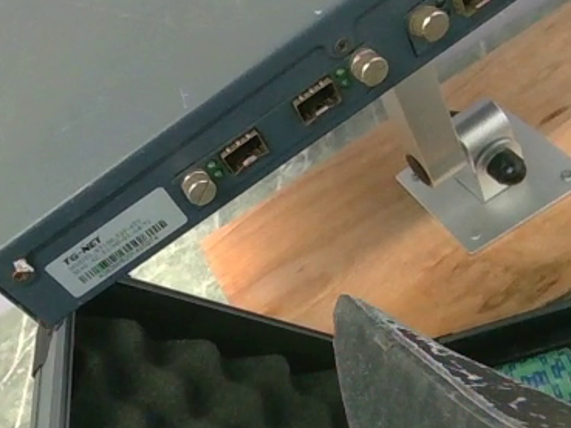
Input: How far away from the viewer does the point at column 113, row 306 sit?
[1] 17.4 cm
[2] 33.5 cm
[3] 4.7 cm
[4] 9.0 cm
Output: 2
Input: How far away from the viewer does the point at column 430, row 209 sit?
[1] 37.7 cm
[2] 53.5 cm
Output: 2
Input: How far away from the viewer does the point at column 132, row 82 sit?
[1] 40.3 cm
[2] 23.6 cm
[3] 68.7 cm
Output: 2
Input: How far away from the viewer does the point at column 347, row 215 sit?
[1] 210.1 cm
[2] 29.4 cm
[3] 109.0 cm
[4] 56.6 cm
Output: 4
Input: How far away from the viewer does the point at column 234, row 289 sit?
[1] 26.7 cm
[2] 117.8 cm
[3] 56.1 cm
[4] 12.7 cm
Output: 3
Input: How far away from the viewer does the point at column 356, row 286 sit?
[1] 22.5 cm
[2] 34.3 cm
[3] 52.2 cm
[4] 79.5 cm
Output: 3
